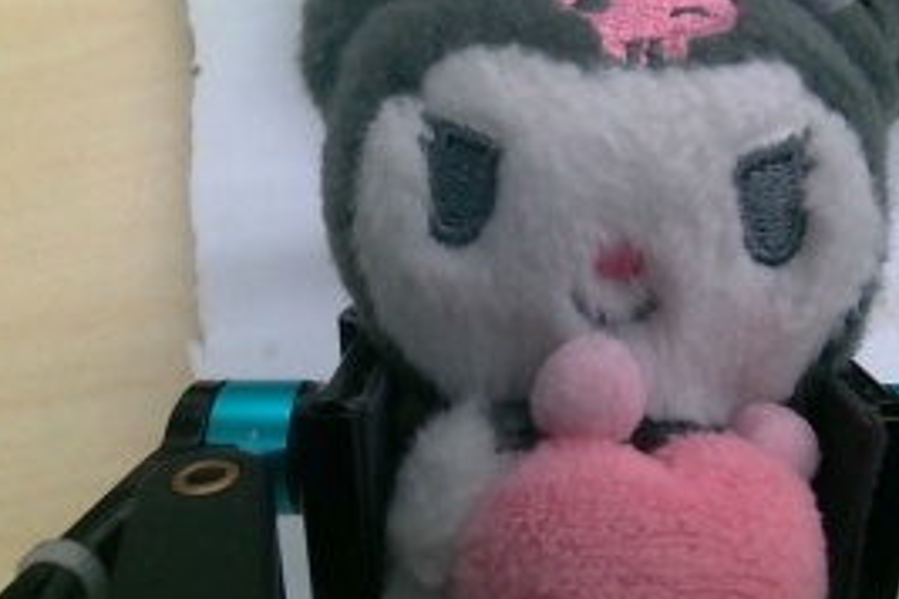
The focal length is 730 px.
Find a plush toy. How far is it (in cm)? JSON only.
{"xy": [611, 119], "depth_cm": 6.6}
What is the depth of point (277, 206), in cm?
21.1
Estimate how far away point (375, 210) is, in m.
0.072
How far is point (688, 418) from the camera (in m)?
0.074
